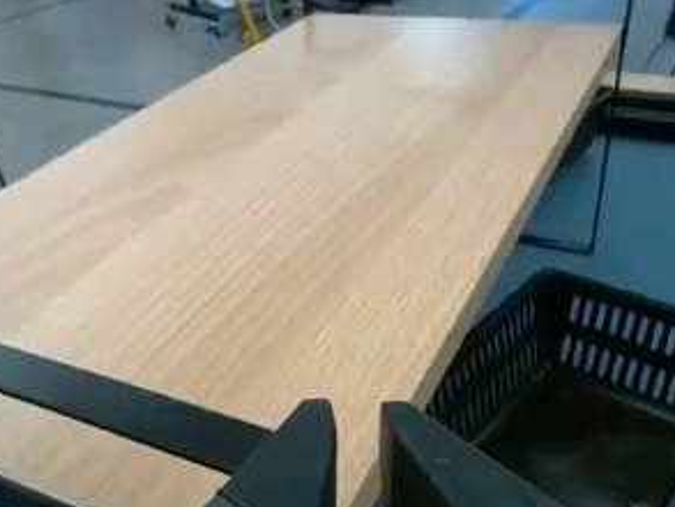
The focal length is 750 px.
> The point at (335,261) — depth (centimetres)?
22.9 cm.
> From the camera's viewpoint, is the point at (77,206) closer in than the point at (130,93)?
Yes.
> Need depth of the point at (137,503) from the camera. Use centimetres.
14.8 cm.
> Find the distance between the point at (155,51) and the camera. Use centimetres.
384.0 cm.
